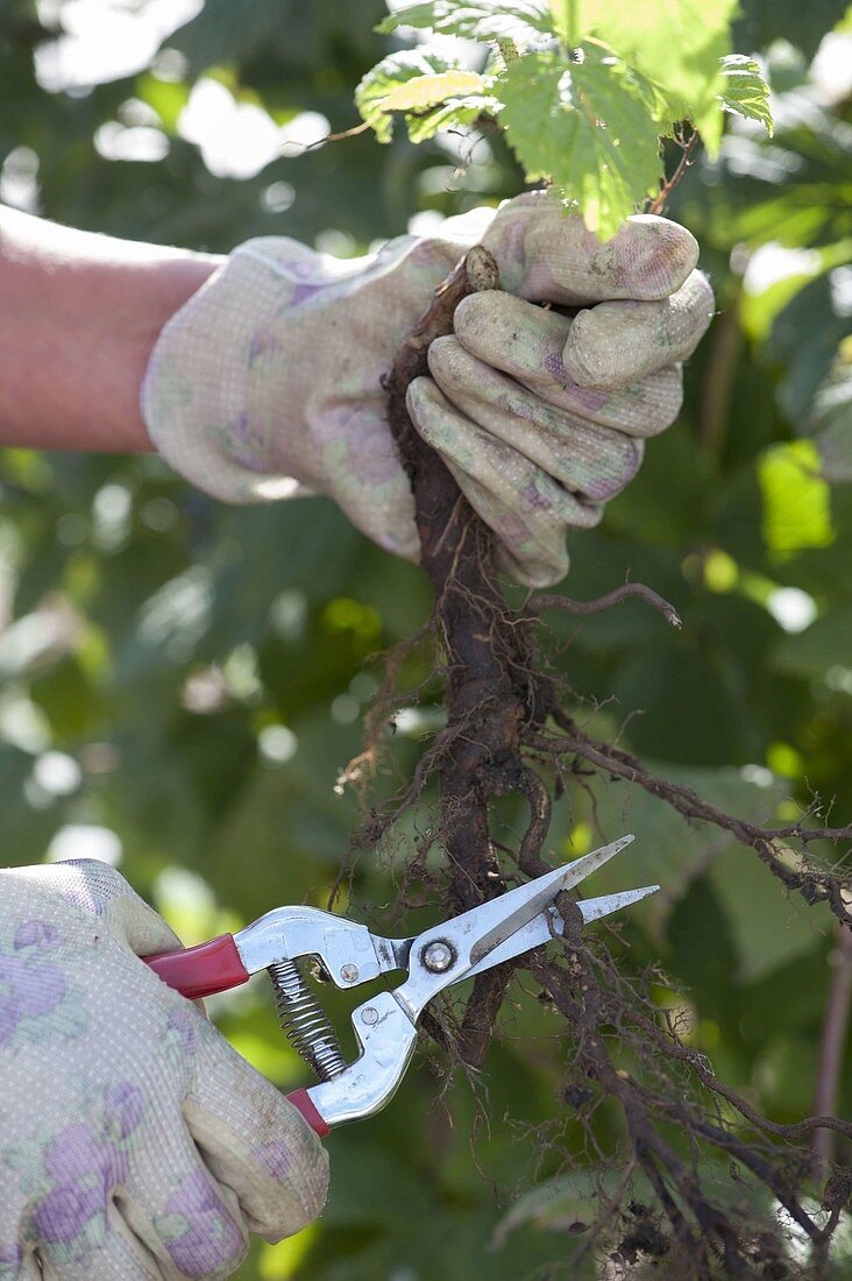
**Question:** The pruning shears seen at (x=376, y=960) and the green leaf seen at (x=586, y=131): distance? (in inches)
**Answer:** 8.9

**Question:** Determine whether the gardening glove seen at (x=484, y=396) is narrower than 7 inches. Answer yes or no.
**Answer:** yes

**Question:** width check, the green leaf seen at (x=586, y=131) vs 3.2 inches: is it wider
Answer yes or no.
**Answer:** no

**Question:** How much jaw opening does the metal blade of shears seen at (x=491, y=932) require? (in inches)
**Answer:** 0.7

